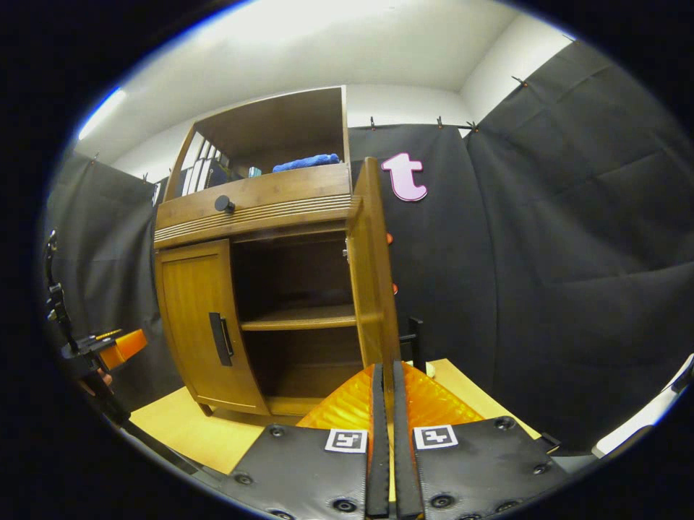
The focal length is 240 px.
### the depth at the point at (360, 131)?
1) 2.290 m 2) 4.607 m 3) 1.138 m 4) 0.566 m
3

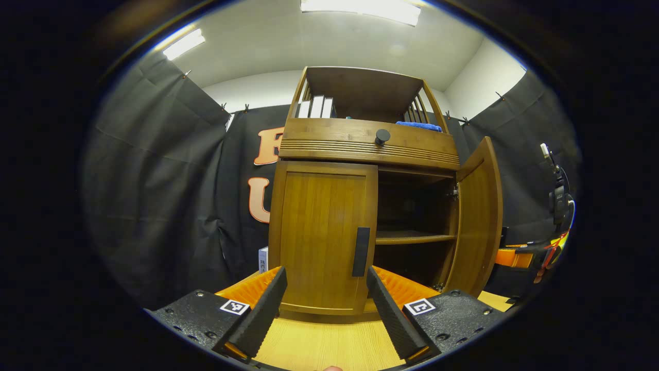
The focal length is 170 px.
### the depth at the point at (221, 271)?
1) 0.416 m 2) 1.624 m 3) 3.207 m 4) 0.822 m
4

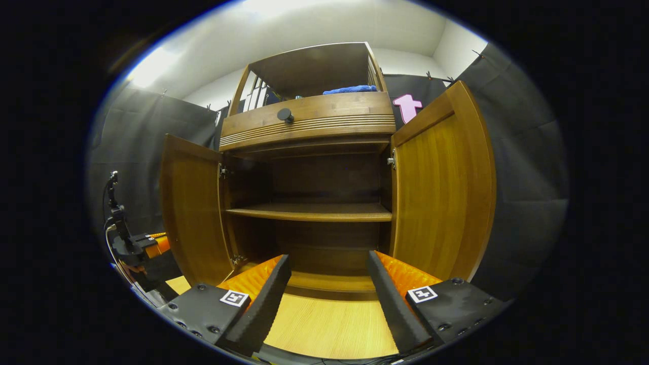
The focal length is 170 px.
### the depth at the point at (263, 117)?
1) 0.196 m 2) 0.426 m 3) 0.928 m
2

